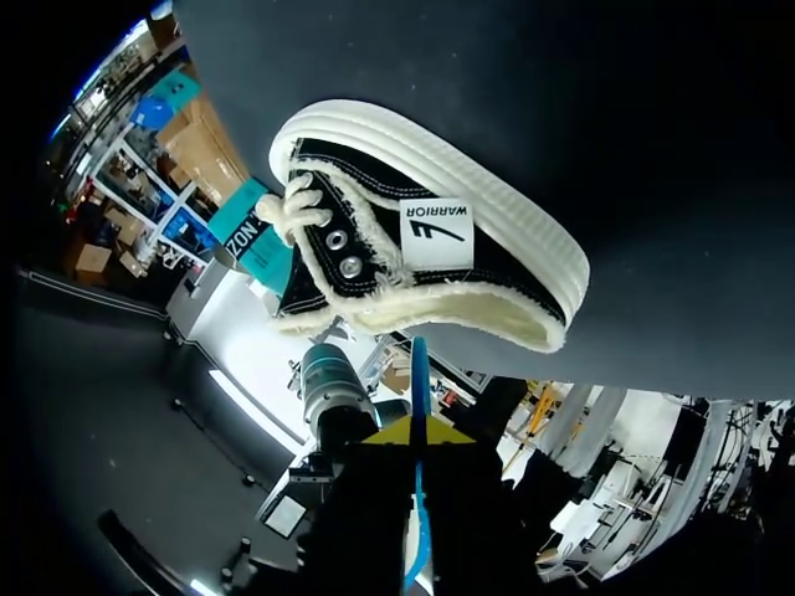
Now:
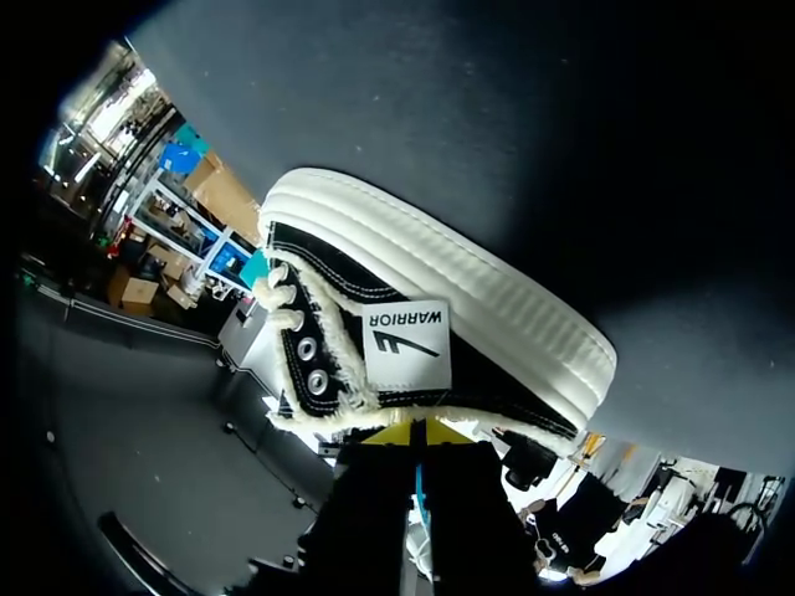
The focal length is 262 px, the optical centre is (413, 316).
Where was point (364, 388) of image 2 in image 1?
[401, 267]
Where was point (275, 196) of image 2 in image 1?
[302, 119]
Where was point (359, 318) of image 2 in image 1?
[394, 211]
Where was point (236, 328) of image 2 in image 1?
[184, 298]
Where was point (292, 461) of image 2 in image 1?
[240, 438]
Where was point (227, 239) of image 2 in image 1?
[183, 203]
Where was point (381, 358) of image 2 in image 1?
[416, 242]
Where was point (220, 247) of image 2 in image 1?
[174, 212]
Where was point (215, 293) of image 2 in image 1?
[165, 261]
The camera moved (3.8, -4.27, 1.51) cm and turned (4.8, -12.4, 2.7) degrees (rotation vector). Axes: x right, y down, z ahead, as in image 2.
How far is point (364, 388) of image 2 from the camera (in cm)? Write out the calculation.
Same point in image 1: (401, 267)
Lens distortion: small
With the camera's turn undone = (401, 267) rotated by (-4.8, 12.4, -2.7) degrees = (456, 288)
Parallax in y = 288 - 388 = -100 px
Pixels from centre = 288 - 316 = -28 px
Depth = (focal length × move down - pixels from centre × move ahead) / parallax = (262 × (-4.27) - (-28) × 1.51) / (-100) = (-1118.74 - (-42.28)) / (-100) = -1076.46 / (-100) = 10.8 cm
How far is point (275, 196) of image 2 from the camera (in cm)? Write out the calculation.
Same point in image 1: (302, 119)
Lens distortion: too large to triangulate
Estimated depth ≈ 13.6 cm
